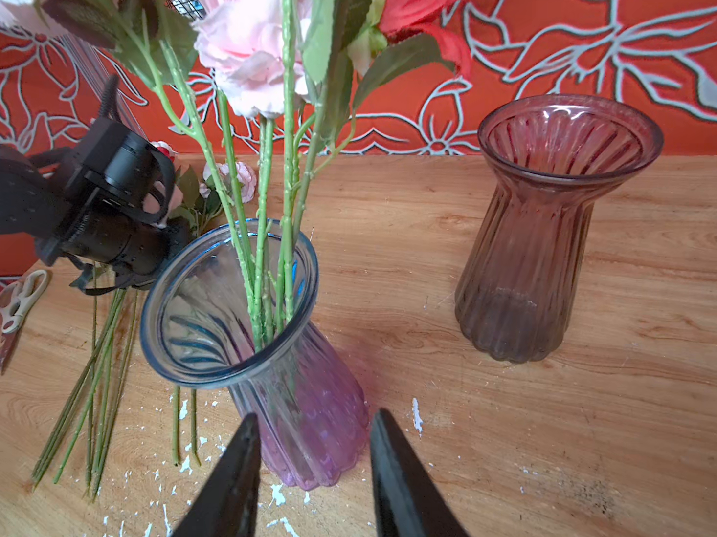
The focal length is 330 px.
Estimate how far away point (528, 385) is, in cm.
31.4
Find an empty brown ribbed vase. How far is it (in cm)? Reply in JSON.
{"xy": [535, 239], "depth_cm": 24.0}
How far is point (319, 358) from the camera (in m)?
0.225
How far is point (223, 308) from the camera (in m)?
0.221
